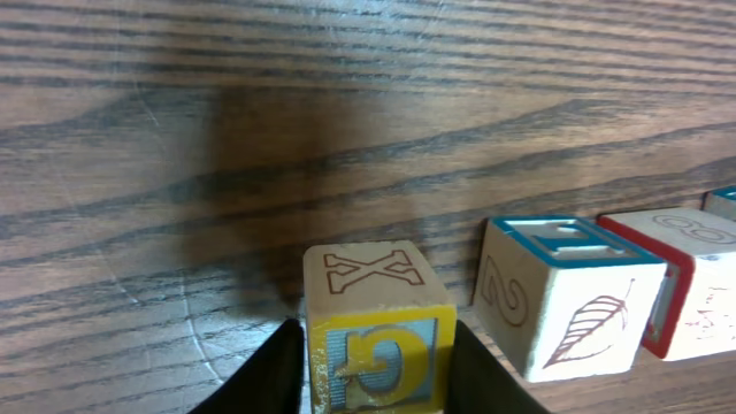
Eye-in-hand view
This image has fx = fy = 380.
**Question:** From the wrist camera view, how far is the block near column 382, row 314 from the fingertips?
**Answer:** 2.5 centimetres

